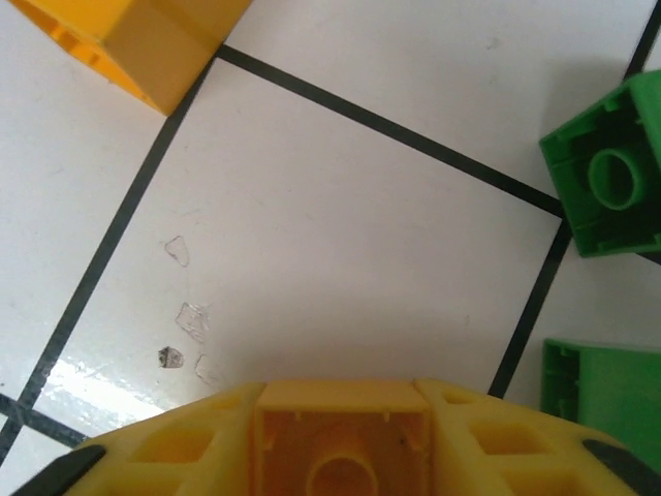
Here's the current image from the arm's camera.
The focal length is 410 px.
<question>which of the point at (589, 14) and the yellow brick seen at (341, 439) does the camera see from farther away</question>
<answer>the point at (589, 14)</answer>
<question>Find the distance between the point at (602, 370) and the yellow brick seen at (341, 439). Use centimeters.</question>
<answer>5.6 centimeters</answer>
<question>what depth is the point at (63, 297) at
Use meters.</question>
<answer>0.098 meters</answer>
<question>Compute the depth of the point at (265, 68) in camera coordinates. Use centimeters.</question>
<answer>10.3 centimeters</answer>
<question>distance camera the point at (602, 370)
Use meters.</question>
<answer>0.083 meters</answer>
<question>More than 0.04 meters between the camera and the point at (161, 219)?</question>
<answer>yes</answer>
